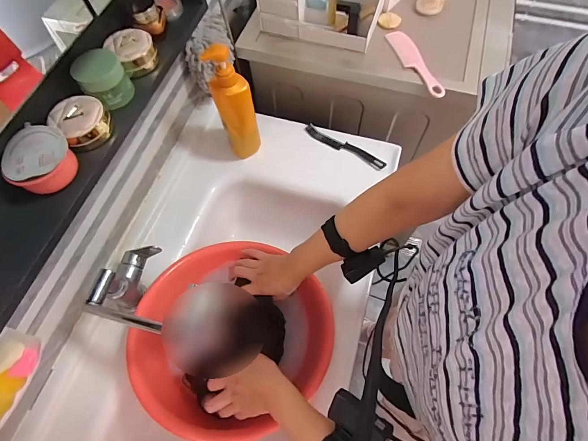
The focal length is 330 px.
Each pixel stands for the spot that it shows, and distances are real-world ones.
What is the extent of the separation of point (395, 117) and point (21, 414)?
93.1cm

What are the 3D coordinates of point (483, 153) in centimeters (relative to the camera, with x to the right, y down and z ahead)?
(17.1, -6.1, 30.0)

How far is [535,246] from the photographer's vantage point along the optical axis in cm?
22.5

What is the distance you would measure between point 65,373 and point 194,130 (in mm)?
574

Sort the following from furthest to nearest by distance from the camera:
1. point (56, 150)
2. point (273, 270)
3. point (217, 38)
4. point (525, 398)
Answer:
point (217, 38) > point (273, 270) > point (56, 150) > point (525, 398)

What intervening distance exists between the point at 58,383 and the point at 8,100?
6.046 feet

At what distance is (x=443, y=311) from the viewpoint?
1.024ft

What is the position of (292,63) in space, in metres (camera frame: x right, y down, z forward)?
(-0.003, -0.366, 0.777)

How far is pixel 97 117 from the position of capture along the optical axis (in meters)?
0.448

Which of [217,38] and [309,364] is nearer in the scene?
[309,364]

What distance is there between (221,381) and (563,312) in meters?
0.459

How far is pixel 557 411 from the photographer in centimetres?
20.2

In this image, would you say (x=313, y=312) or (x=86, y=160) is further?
(x=313, y=312)

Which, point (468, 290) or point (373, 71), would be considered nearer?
point (468, 290)

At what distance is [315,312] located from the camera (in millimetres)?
656

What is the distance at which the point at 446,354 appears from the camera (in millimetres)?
295

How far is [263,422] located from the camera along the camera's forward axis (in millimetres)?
525

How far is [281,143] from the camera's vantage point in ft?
2.694

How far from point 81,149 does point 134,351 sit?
1.160 ft

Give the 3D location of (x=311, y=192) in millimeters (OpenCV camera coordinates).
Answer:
(41, -65, 777)

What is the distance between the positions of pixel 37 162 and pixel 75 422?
50.2 centimetres

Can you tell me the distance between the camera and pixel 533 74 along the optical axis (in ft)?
0.828

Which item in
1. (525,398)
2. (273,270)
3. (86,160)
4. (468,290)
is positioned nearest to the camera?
(525,398)
